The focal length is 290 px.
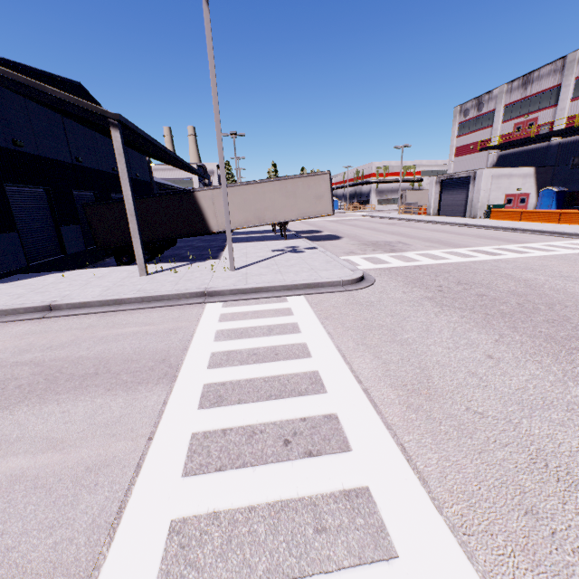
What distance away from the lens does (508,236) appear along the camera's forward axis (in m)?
18.9

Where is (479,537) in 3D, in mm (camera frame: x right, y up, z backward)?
(1576, -2056, -2396)

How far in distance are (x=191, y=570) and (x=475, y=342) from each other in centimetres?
558

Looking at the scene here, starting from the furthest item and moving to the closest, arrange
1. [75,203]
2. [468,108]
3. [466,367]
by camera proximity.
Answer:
1. [468,108]
2. [75,203]
3. [466,367]

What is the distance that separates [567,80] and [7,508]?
44732 millimetres

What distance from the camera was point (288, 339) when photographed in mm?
6016

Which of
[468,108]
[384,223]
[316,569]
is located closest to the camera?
[316,569]

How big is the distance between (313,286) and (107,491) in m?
7.15

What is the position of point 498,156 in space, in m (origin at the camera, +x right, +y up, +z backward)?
(26.27, 16.81, -36.47)

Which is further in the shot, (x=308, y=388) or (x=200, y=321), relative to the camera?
(x=200, y=321)

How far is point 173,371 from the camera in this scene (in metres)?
5.02

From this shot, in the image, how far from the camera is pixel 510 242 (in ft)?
54.0

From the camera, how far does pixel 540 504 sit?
2.63m

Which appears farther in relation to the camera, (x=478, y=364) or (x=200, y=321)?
(x=200, y=321)

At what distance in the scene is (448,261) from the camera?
12609 mm

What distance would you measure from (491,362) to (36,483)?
21.0 ft

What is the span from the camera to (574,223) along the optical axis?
21.2m

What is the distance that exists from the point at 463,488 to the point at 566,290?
8407mm

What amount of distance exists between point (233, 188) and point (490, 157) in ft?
120

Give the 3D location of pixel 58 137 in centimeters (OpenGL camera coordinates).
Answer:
(-1279, 838, -1602)

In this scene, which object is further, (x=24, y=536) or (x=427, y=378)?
(x=427, y=378)

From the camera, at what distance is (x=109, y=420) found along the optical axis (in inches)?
154

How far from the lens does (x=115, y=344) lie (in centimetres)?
614
